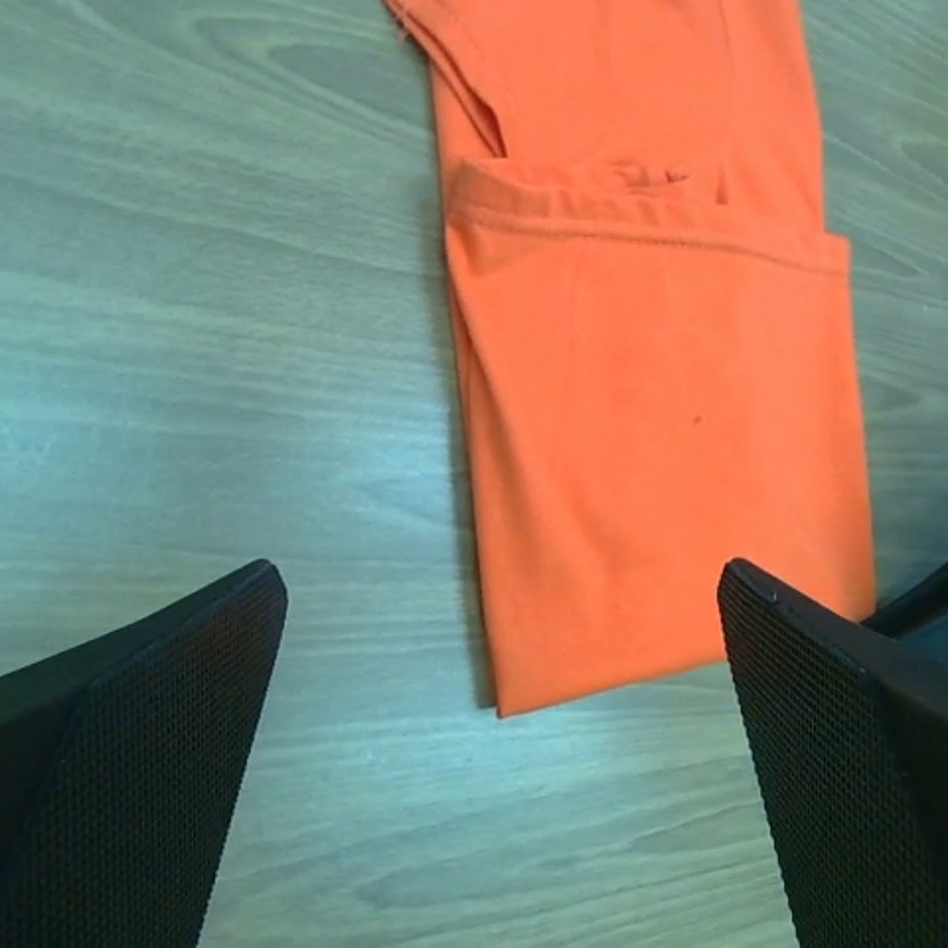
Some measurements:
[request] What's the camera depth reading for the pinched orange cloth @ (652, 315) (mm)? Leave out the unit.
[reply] 314
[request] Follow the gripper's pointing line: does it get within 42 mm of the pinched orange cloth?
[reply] no
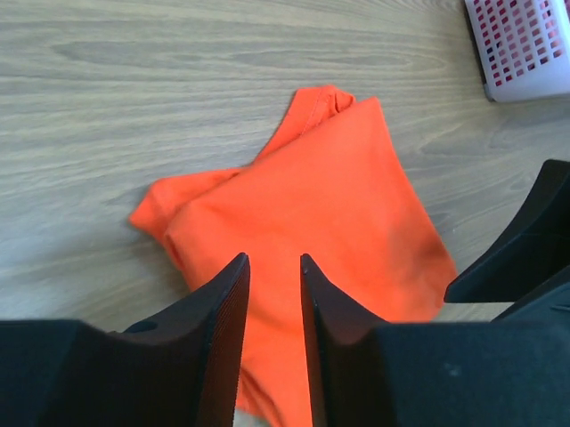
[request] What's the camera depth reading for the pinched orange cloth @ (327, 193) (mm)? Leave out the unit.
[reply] 249
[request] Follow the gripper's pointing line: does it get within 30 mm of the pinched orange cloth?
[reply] no
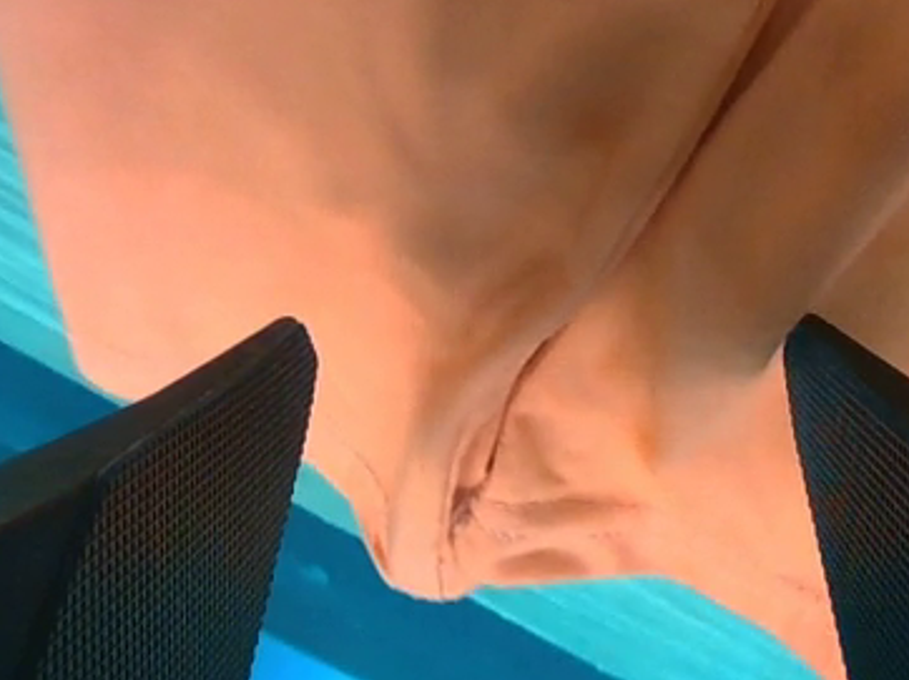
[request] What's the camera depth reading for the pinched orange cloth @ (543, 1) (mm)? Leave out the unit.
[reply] 124
